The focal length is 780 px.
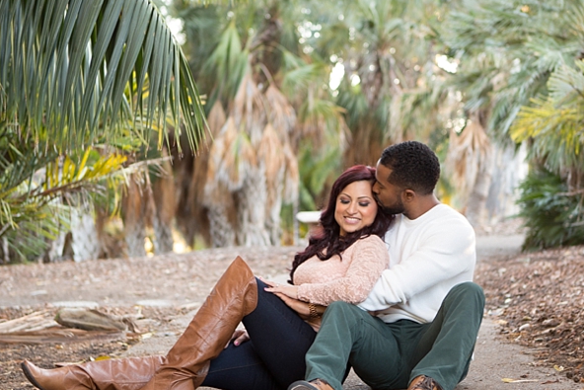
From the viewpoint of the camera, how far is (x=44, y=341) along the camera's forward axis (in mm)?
5408

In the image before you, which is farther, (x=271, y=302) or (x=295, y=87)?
(x=295, y=87)

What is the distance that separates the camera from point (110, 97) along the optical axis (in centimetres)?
402

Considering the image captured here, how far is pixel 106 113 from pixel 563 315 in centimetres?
329

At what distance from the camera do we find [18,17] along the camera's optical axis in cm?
375

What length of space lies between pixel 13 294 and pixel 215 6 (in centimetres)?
826

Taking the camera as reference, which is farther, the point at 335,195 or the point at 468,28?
the point at 468,28

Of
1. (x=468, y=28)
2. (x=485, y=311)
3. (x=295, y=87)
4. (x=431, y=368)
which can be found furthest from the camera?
(x=295, y=87)

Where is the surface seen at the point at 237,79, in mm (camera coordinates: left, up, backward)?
(1004, 2127, -14308)

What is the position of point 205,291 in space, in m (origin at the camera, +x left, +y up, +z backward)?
(0.96, -1.08, -8.83)

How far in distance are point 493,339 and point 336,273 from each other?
2.10m

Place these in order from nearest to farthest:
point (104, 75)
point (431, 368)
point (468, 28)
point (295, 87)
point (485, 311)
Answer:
point (431, 368) < point (104, 75) < point (485, 311) < point (468, 28) < point (295, 87)

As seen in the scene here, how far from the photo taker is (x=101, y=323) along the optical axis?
232 inches

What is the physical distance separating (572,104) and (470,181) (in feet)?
24.8

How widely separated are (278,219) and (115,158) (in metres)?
9.96

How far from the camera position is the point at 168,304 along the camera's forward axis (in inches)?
306

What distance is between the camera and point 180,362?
11.5 feet

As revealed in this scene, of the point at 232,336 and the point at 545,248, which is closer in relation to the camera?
the point at 232,336

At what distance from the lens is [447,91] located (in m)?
15.3

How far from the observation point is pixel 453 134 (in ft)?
50.2

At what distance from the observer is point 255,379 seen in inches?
147

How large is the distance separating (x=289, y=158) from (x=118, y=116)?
1032 centimetres

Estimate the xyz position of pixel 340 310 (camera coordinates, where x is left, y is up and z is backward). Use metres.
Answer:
(-0.21, -0.48, -3.26)
